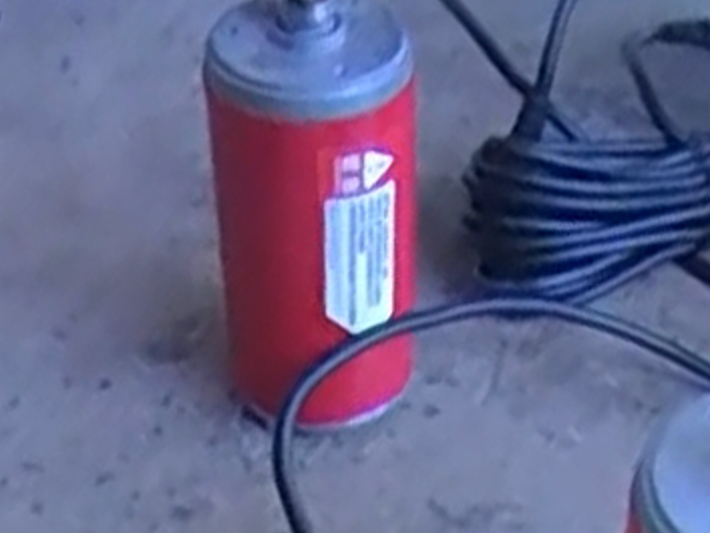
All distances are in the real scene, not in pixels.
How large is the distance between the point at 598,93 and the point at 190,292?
10.06 inches

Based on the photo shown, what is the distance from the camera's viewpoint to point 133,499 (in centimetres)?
60.7

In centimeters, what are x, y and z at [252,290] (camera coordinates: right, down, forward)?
(-3.9, 0.9, 58.1)

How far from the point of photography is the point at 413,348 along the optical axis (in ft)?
2.139

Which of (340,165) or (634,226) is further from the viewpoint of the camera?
(634,226)

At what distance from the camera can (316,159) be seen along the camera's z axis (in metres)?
0.537

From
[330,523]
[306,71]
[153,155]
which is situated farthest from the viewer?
[153,155]

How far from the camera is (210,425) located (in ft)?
2.091

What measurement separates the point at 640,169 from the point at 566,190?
44mm

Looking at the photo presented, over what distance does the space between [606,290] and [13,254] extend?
0.287 m

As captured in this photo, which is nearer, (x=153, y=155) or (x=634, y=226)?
(x=634, y=226)

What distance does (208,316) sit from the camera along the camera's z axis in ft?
2.275

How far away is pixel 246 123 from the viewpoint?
1.757ft

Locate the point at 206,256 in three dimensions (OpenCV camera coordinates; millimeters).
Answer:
(-70, -5, 717)

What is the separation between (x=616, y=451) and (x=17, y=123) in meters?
0.395

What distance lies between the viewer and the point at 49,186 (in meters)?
0.797

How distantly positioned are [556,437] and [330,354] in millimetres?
121

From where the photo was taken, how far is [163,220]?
2.462 ft

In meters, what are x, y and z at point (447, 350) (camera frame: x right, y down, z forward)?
(0.041, 0.037, 0.659)

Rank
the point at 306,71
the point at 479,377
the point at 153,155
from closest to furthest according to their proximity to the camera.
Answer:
the point at 306,71
the point at 479,377
the point at 153,155

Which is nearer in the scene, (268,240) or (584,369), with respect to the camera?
(268,240)

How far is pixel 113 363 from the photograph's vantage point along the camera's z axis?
0.669 metres

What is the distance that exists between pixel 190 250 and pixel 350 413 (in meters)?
0.149
